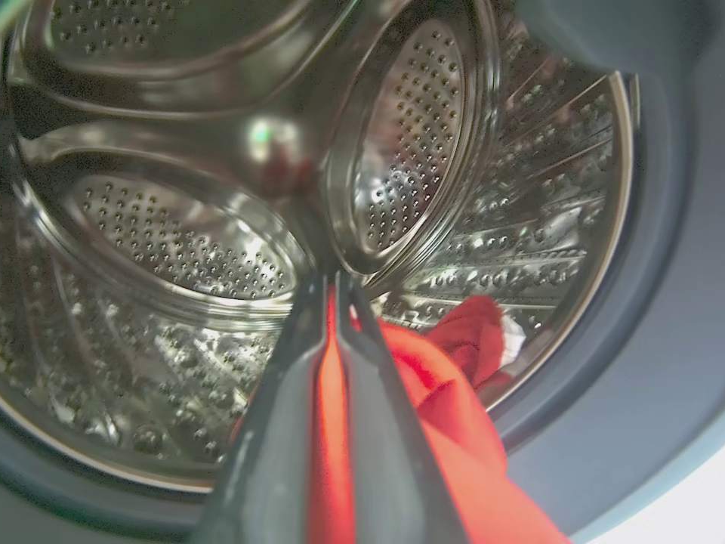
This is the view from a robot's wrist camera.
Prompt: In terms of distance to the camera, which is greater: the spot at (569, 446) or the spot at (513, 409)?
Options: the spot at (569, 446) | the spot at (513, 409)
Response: the spot at (513, 409)

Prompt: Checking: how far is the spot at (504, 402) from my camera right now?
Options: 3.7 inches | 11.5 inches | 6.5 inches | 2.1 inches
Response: 11.5 inches

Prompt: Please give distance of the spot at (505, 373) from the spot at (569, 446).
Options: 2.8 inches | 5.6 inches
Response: 2.8 inches

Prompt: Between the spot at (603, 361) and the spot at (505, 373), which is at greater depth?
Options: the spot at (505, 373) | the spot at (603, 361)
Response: the spot at (505, 373)

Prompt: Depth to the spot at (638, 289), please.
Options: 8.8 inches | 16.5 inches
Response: 8.8 inches

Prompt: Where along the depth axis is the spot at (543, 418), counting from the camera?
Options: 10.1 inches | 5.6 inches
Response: 10.1 inches

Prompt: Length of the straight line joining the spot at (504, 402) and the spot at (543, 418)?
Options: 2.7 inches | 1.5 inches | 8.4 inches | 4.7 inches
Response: 1.5 inches

